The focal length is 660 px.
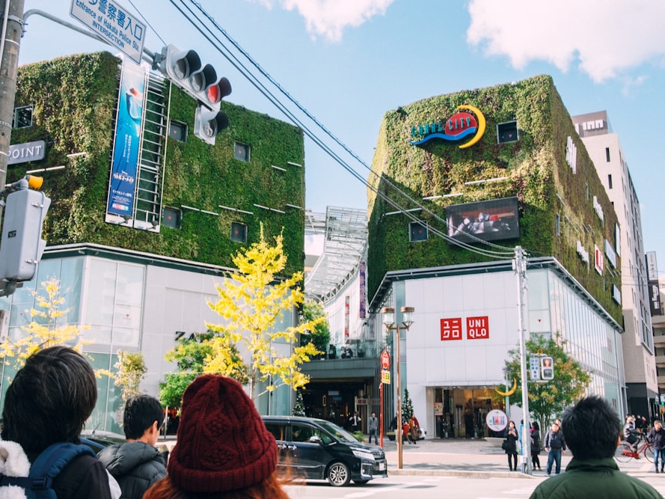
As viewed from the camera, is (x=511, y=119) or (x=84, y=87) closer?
(x=84, y=87)

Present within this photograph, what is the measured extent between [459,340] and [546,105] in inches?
619

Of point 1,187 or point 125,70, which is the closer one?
point 1,187

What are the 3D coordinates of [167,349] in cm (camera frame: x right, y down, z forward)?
(-851, 512, 3398)

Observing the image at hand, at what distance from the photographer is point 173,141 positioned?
3623 cm

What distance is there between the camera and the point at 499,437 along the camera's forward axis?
36454 mm

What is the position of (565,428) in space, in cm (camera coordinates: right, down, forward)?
(134, 103, 378)

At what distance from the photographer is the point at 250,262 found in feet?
135

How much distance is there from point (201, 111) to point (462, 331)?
34.3 m

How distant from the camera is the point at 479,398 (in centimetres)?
4089

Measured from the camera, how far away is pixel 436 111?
4445 cm

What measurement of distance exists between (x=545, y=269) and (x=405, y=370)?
35.4ft

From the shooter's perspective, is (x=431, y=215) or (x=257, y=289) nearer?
(x=257, y=289)

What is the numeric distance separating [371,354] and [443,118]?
708 inches

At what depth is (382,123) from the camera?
1904 inches

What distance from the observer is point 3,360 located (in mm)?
31362

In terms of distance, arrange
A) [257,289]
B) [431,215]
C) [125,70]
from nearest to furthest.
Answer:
[257,289] → [125,70] → [431,215]

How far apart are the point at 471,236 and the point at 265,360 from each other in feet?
59.6

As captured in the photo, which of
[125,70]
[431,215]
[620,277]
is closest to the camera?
[125,70]

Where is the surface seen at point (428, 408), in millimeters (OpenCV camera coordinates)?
(5992, 9966, 41087)

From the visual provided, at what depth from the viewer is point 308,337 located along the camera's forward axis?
67.0 metres

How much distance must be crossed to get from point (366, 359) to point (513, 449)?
25.5m

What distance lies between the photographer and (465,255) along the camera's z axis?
4128cm
